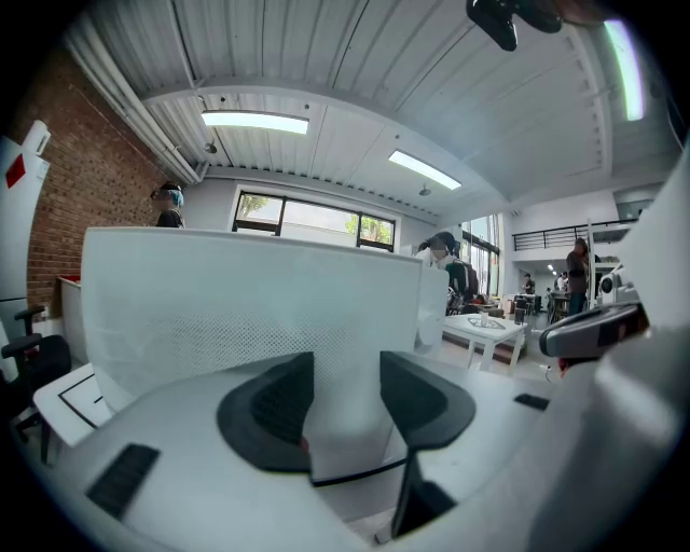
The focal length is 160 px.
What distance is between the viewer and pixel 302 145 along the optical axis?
1.929 metres

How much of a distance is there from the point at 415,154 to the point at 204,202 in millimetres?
3601

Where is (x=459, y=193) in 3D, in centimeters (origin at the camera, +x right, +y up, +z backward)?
(222.6, 162.6, -265.4)

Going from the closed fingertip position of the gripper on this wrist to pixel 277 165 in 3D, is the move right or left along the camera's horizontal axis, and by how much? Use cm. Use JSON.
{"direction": "left", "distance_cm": 121.8}

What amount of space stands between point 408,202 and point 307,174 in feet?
7.366

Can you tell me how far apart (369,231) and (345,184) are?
3.701ft

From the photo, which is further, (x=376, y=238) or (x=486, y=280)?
(x=486, y=280)

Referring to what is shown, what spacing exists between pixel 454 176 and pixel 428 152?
0.752 m

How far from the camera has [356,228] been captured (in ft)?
11.414

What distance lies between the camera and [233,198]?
2.440 metres

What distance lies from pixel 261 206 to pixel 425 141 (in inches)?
114.68

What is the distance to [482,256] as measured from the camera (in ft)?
16.762

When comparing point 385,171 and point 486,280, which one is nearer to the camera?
point 385,171

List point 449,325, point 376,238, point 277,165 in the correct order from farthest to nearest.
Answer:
point 376,238, point 277,165, point 449,325

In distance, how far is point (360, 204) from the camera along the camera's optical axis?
3.265 metres

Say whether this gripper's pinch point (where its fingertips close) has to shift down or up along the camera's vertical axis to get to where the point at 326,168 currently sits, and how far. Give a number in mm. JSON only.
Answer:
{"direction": "up", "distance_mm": 1892}

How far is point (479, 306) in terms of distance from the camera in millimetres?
3073

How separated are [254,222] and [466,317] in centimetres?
351.2

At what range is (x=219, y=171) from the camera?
221.6 cm

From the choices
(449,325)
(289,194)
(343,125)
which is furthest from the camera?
(289,194)

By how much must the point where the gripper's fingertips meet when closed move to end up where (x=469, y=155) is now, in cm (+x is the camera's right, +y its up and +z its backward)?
(162.9, 166.1, -147.2)

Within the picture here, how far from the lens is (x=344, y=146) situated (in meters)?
1.939

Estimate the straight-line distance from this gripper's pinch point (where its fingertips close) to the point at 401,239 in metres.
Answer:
3.862

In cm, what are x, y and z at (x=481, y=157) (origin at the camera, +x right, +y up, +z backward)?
(188.3, 165.5, -159.8)

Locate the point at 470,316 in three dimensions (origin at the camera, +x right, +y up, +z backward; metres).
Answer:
(1.240, -0.415, -1.388)

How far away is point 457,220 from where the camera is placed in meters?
3.393

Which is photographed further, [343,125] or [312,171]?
[312,171]
